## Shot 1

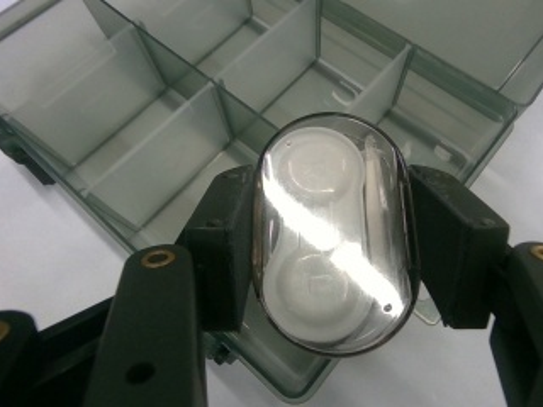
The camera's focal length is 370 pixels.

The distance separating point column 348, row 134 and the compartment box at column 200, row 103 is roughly 7.1 centimetres.
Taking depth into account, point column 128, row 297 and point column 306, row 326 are 4.0 centimetres apart.
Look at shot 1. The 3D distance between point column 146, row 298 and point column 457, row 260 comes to 6.0 centimetres.
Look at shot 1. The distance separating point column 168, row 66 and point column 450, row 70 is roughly 11.9 centimetres.
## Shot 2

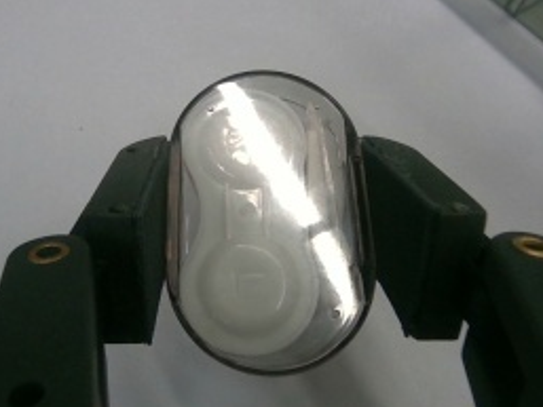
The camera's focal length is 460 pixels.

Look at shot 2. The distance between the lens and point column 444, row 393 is 12.1 centimetres.
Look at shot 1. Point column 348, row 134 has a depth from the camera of 9.8 centimetres.
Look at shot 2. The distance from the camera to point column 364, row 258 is 8.8 centimetres.
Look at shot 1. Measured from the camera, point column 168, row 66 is 16.7 centimetres away.
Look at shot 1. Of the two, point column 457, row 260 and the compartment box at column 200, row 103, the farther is the compartment box at column 200, row 103.
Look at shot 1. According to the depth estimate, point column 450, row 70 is 13.8 centimetres from the camera.
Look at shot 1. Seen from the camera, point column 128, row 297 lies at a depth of 6.4 centimetres.
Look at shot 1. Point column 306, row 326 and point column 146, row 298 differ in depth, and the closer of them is point column 146, row 298.
